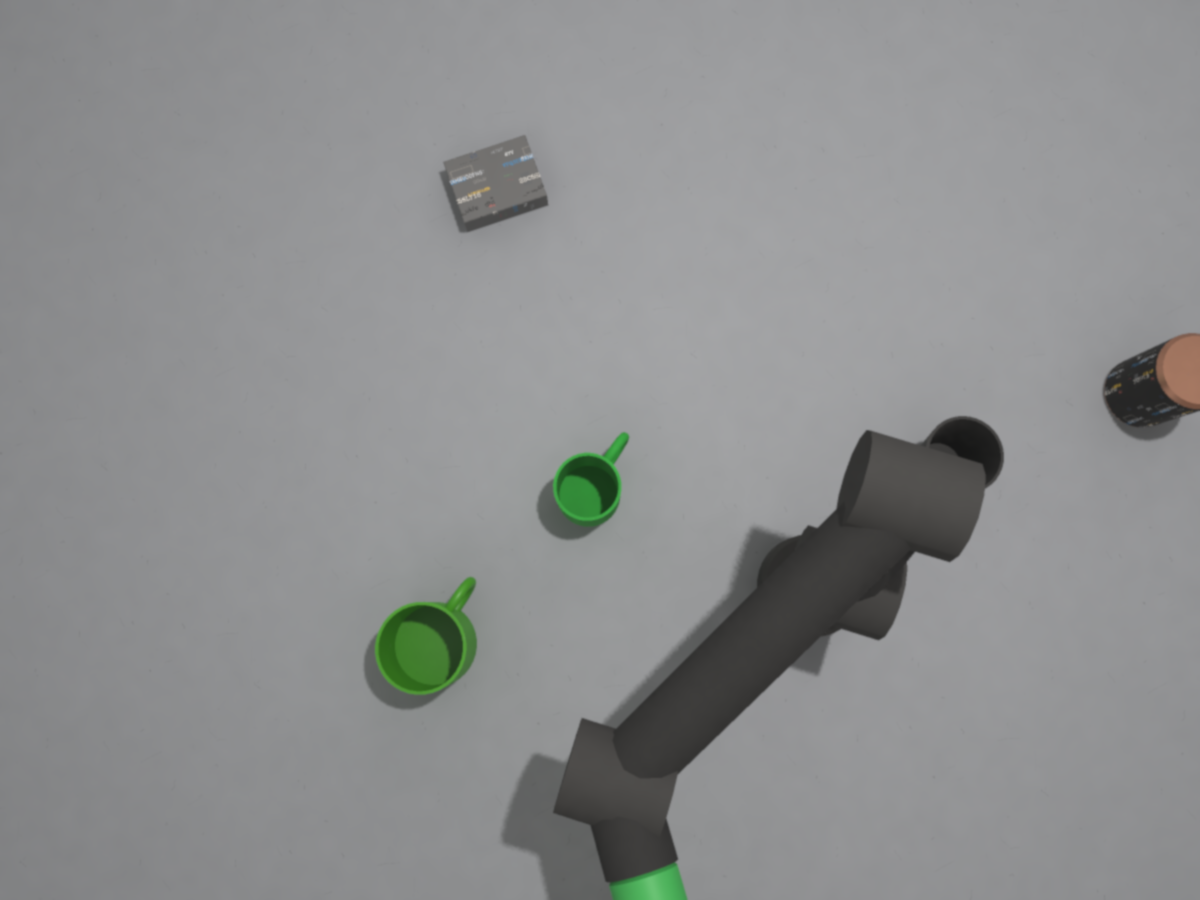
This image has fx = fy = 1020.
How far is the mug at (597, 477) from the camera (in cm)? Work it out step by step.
Actual size ≈ 7.0 cm
Endpoints: (556, 472), (620, 481)
Size in pixels = √((620 − 556)² + (481 − 472)²) = 65 px
Distance from the camera = focal length × actual size / size in pixels = 1020 × 7.0 / 65 = 109.8 cm
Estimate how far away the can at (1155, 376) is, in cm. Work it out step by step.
Actual size ≈ 7.3 cm
Endpoints: (1147, 350), (1170, 420)
Size in pixels = √((1170 − 1147)² + (420 − 350)²) = 74 px
Distance from the camera = focal length × actual size / size in pixels = 1020 × 7.3 / 74 = 100.6 cm
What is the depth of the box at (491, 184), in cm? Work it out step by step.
Actual size ≈ 9.2 cm
Endpoints: (455, 197), (537, 169)
Size in pixels = √((537 − 455)² + (197 − 169)²) = 87 px
Distance from the camera = focal length × actual size / size in pixels = 1020 × 9.2 / 87 = 107.9 cm
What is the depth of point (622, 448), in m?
1.032
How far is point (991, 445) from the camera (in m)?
0.989
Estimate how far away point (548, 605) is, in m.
1.037
